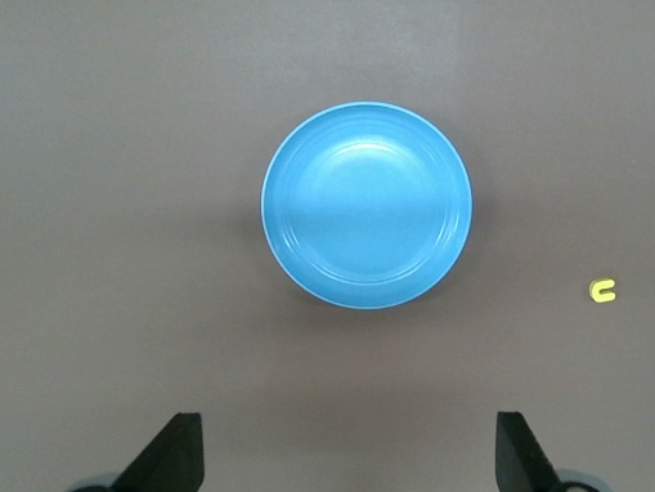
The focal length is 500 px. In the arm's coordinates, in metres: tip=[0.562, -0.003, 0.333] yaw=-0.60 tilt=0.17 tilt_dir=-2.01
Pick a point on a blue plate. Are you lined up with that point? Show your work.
Blue plate: pixel (367, 204)
Where the gripper would land: (361, 212)
Gap right in the image ≈ 0.006 m
Gap up in the image ≈ 0.008 m
Image right, in the arm's axes = (cos(yaw), sin(yaw)) = (cos(-0.60), sin(-0.60)) = (0.825, -0.565)
Image up, in the arm's axes = (-sin(yaw), cos(yaw)) = (0.565, 0.825)
Move = gap right × image right + gap up × image up = 0.006 × (0.825, -0.565) + 0.008 × (0.565, 0.825) = (0.009, 0.003) m
Target = tip + move = (0.562, -0.003) + (0.009, 0.003) = (0.571, 0.000) m
Distance to move = √(0.009² + 0.003²) = 0.009 m
Lined up (within 0.02 m)? 0.009 < 0.02, so yes
